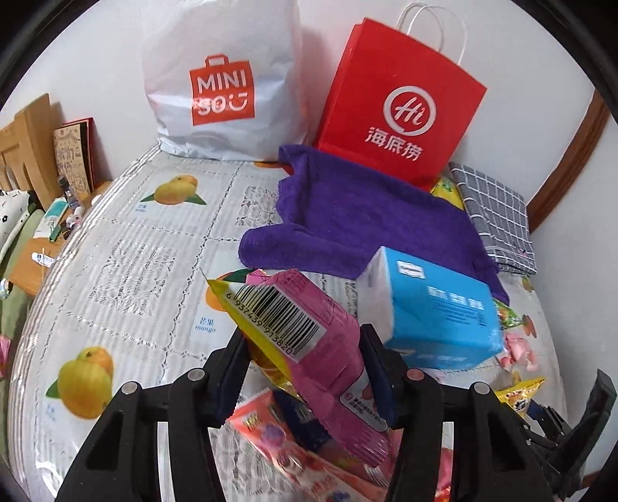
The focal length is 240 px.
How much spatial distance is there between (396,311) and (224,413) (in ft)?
0.432

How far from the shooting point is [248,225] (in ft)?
0.809

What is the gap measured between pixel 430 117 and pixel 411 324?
31.6cm

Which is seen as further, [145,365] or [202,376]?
[145,365]

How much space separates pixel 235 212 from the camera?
25.4cm

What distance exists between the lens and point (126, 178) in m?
0.248

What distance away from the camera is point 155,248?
0.199 m

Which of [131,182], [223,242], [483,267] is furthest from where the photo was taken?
[483,267]

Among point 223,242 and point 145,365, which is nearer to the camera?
point 145,365

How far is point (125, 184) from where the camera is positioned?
24.0cm

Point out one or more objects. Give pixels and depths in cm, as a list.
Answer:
- purple towel [348, 216]: 30.0 cm
- white shopping bag [220, 85]: 22.7 cm
- pink snack packet [317, 328]: 8.8 cm
- folded grey checked cloth [494, 216]: 40.0 cm
- blue tissue pack [437, 309]: 16.6 cm
- red paper bag [398, 108]: 27.0 cm

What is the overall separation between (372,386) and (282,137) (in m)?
0.331

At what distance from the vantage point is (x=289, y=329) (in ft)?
0.282

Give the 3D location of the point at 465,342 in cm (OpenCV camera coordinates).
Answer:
(13.4, 6.2, 15.8)

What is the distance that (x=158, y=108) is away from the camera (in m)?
0.238

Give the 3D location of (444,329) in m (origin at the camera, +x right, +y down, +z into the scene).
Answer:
(0.109, 0.048, 0.158)

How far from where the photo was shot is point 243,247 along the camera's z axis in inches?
8.06

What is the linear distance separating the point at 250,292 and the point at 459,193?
1.565 ft
